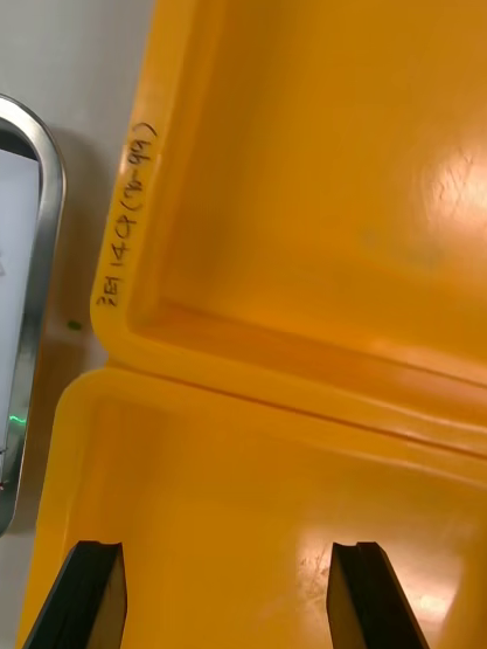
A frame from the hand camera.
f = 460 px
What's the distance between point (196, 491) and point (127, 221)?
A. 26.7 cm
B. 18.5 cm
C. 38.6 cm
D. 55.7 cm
B
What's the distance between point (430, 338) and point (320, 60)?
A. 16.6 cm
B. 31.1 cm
A
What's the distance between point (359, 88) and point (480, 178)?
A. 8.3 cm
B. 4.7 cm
A
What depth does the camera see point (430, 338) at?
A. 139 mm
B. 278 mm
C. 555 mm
B
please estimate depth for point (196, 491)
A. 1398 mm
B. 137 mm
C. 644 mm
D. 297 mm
D
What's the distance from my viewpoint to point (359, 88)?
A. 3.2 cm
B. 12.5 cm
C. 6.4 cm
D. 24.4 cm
D
